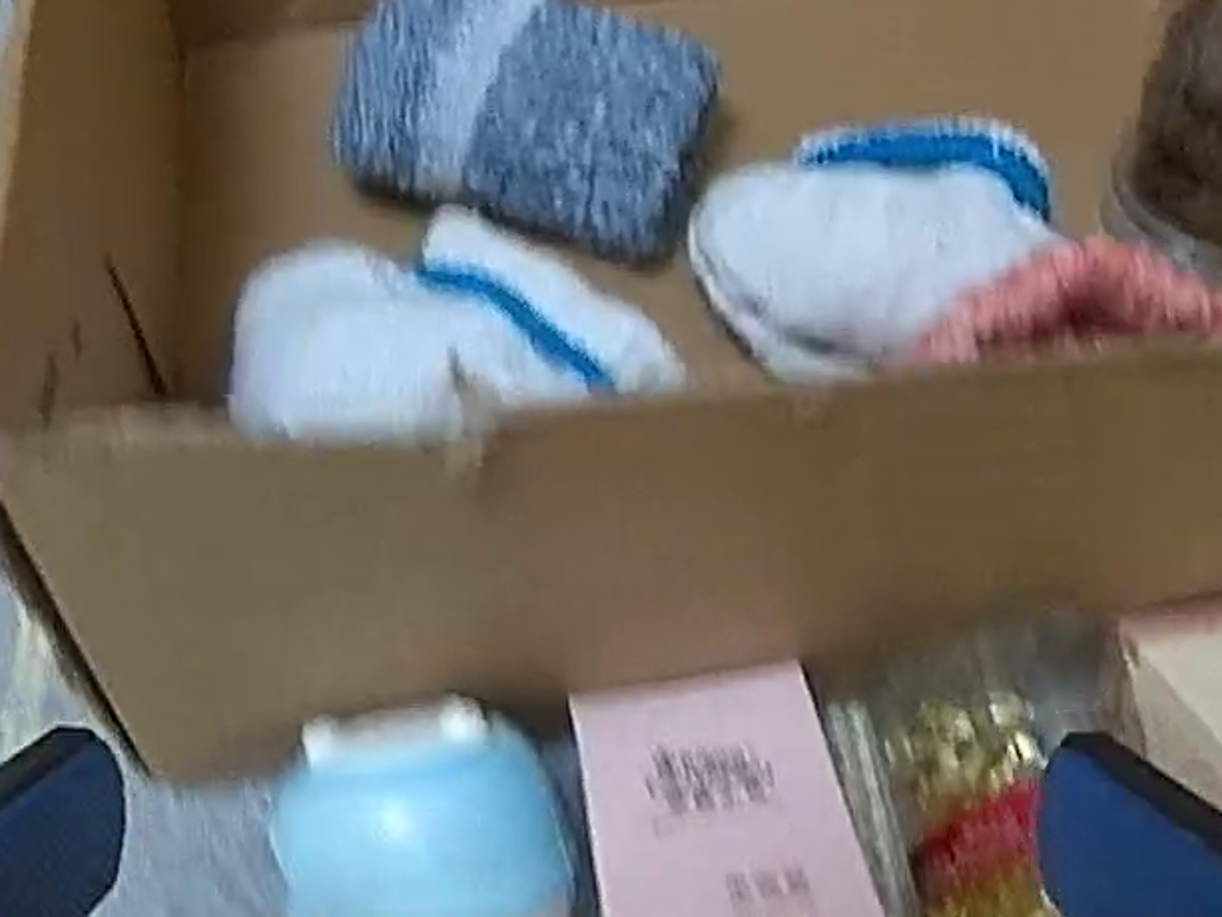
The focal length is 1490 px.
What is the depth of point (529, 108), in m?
0.315
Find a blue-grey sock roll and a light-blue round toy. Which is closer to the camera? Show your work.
Blue-grey sock roll: pixel (531, 104), depth ≈ 31.5 cm
Light-blue round toy: pixel (431, 882), depth ≈ 20.4 cm
Comparison: 20.4 < 31.5
Closer to the camera: light-blue round toy
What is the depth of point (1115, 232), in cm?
33.9
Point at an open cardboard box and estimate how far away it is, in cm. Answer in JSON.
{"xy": [800, 493], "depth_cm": 19.2}
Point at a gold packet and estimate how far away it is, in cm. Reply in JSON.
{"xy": [989, 892], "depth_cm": 20.8}
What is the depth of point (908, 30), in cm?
38.7
